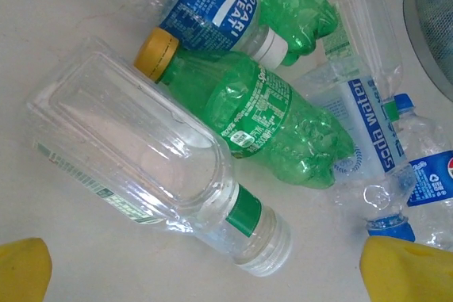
> how far to strafe and how far to raise or lower to aim at the yellow cap at pixel (157, 51)
No need to be exact. Reply in plain English.
3 centimeters to the left and 4 centimeters up in the gripper's own frame.
> Is the green bottle at pixel (265, 121) rightward of where the gripper currently is? (yes/no)
Yes
> How far is the blue cap at pixel (404, 104) displaced sideways from the gripper fingers? No need to be exact. Tell me briefly.
Just about 21 centimeters to the right.
> How far in the gripper's pointing direction does the green bottle at pixel (265, 121) lie beyond the fingertips? No need to be exact. Tell me briefly.
Something like 10 centimeters.
